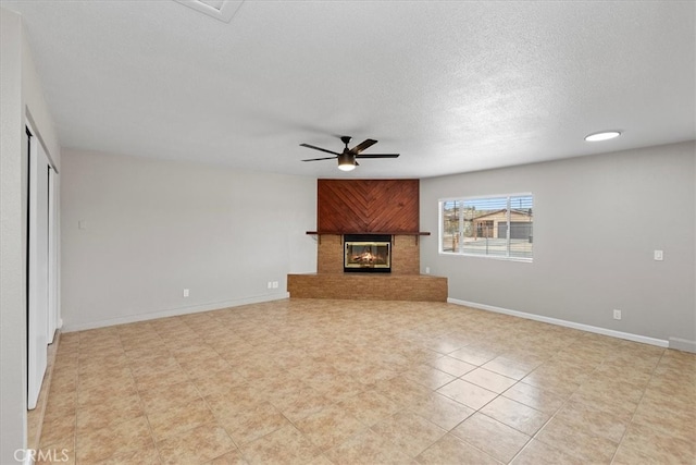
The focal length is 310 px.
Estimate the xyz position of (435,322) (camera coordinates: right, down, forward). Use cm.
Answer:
(135, 139, 471)

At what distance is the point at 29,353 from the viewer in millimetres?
2258

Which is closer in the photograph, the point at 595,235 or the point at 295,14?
the point at 295,14

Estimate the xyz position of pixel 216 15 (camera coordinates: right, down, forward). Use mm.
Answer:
(-656, -1084, 1530)

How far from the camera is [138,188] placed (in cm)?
469

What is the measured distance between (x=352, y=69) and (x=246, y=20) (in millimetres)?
730

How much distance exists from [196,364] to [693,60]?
4684 mm

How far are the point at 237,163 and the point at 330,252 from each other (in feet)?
8.73

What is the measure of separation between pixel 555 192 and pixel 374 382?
397cm

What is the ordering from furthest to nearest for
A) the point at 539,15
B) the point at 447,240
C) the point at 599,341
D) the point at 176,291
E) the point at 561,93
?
the point at 447,240 → the point at 176,291 → the point at 599,341 → the point at 561,93 → the point at 539,15

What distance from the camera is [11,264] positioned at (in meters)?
1.59

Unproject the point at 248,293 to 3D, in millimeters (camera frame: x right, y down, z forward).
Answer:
(-1890, 1157, 5805)

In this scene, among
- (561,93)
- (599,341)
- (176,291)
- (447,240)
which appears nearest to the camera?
(561,93)

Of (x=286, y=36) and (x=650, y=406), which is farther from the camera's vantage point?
(x=650, y=406)

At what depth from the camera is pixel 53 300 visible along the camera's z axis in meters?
3.73

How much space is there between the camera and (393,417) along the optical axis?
232cm

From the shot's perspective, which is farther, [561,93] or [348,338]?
[348,338]

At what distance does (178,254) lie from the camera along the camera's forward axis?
5.05m

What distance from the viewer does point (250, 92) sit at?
2398 millimetres

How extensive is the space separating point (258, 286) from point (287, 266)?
2.37 feet

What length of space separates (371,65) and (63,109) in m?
2.89

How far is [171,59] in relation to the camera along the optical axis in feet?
6.40

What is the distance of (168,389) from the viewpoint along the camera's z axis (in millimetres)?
2713
